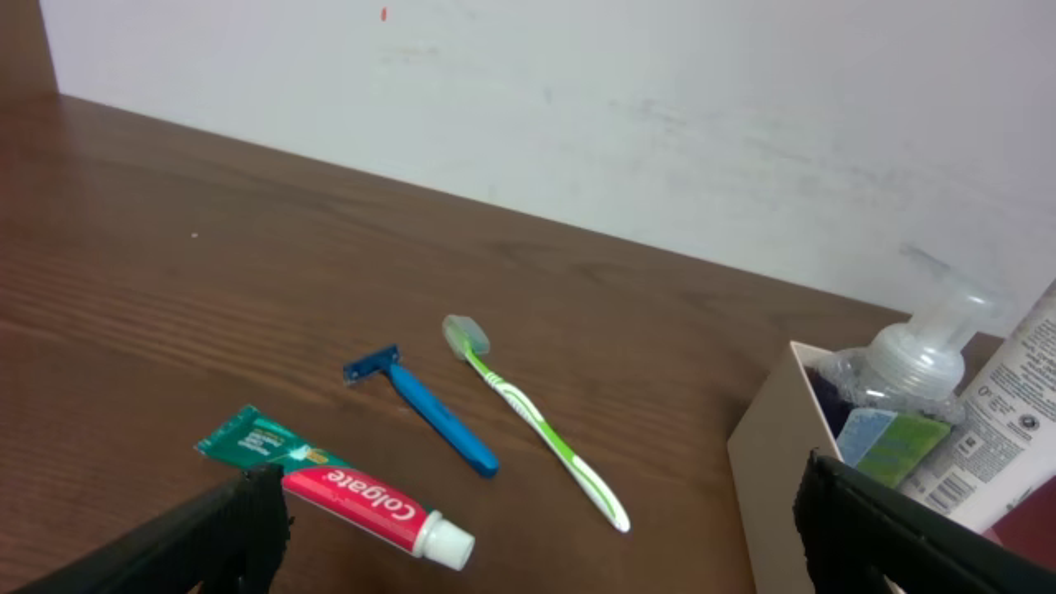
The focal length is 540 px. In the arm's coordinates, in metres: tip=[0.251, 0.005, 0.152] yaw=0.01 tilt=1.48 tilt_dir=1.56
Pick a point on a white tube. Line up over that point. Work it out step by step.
White tube: pixel (992, 462)
Going straight down, the gripper lands: below the image
Error right in the image ≈ 0.276 m
Error up in the image ≈ 0.133 m
Image right, in the arm's axes = (cos(yaw), sin(yaw)) = (cos(0.01), sin(0.01)) = (1.000, 0.010)
Image up, in the arm's axes = (-sin(yaw), cos(yaw)) = (-0.010, 1.000)
Move = error right × image right + error up × image up = 0.276 × (1.000, 0.010) + 0.133 × (-0.010, 1.000) = (0.275, 0.136) m
New position = tip + move = (0.251, 0.005) + (0.275, 0.136) = (0.526, 0.141) m
Length of the move = √(0.275² + 0.136²) = 0.307 m
Lined up to begin with (within 0.02 m)? 0.307 ≥ 0.02, so no
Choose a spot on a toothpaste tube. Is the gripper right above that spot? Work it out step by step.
Toothpaste tube: pixel (251, 443)
Going straight down, the gripper lands: below the image
Error right in the image ≈ -0.106 m
Error up in the image ≈ 0.130 m
Image right, in the arm's axes = (cos(yaw), sin(yaw)) = (cos(0.01), sin(0.01)) = (1.000, 0.010)
Image up, in the arm's axes = (-sin(yaw), cos(yaw)) = (-0.010, 1.000)
Move = error right × image right + error up × image up = -0.106 × (1.000, 0.010) + 0.130 × (-0.010, 1.000) = (-0.107, 0.129) m
New position = tip + move = (0.251, 0.005) + (-0.107, 0.129) = (0.144, 0.134) m
Length of the move = √((-0.107)² + 0.129²) = 0.168 m
Lined up (within 0.02 m)? 0.168 ≥ 0.02, so no
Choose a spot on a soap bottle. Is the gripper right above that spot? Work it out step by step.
Soap bottle: pixel (893, 410)
Going straight down, the gripper lands: below the image
Error right in the image ≈ 0.215 m
Error up in the image ≈ 0.146 m
Image right, in the arm's axes = (cos(yaw), sin(yaw)) = (cos(0.01), sin(0.01)) = (1.000, 0.010)
Image up, in the arm's axes = (-sin(yaw), cos(yaw)) = (-0.010, 1.000)
Move = error right × image right + error up × image up = 0.215 × (1.000, 0.010) + 0.146 × (-0.010, 1.000) = (0.214, 0.148) m
New position = tip + move = (0.251, 0.005) + (0.214, 0.148) = (0.465, 0.153) m
Length of the move = √(0.214² + 0.148²) = 0.260 m
Lined up (within 0.02 m)? 0.260 ≥ 0.02, so no
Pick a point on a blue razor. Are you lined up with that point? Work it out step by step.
Blue razor: pixel (383, 362)
Going straight down, the gripper lands: below the image
Error right in the image ≈ -0.057 m
Error up in the image ≈ 0.209 m
Image right, in the arm's axes = (cos(yaw), sin(yaw)) = (cos(0.01), sin(0.01)) = (1.000, 0.010)
Image up, in the arm's axes = (-sin(yaw), cos(yaw)) = (-0.010, 1.000)
Move = error right × image right + error up × image up = -0.057 × (1.000, 0.010) + 0.209 × (-0.010, 1.000) = (-0.059, 0.208) m
New position = tip + move = (0.251, 0.005) + (-0.059, 0.208) = (0.192, 0.213) m
Length of the move = √((-0.059)² + 0.208²) = 0.216 m
Lined up (within 0.02 m)? 0.216 ≥ 0.02, so no
